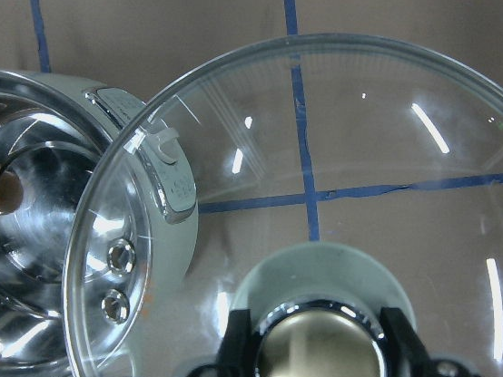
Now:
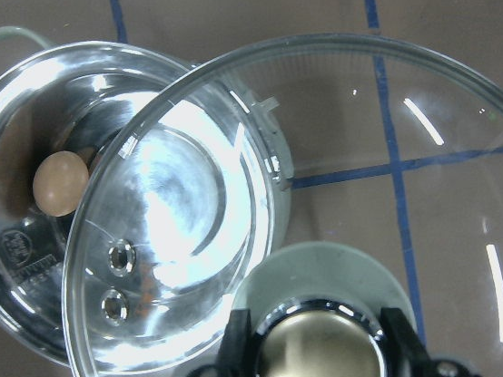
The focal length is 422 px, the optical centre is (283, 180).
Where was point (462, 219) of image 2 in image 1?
[373, 252]
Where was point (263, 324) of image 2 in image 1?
moved
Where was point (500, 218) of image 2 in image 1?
[410, 253]
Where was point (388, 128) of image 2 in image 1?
[304, 158]
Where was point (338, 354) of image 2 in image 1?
moved
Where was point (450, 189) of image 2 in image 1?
[363, 222]
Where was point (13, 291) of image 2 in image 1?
out of view
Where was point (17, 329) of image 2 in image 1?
out of view
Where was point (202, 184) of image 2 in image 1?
hidden
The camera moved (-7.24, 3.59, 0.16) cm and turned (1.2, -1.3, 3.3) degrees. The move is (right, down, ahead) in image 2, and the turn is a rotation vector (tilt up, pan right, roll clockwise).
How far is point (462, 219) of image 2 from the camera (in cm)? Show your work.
Same point in image 1: (373, 252)
Lens distortion: small
With the camera's turn undone = (373, 252) rotated by (-1.2, 1.3, -3.3) degrees = (388, 256)
Disparity in x = 388 − 462 = -74 px
Pixels from centre = 388 − 283 = 105 px
Depth = (focal length × move right − pixels from centre × move ahead) / disparity = (422 × (-7.24) − 105 × 0.16) / (-74) = (-3055.28 − 16.8) / (-74) = -3072.08 / (-74) = 41.5 cm
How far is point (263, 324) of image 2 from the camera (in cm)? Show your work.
Same point in image 1: it moved, so can't triangulate
Estimated depth ≈ 13.8 cm
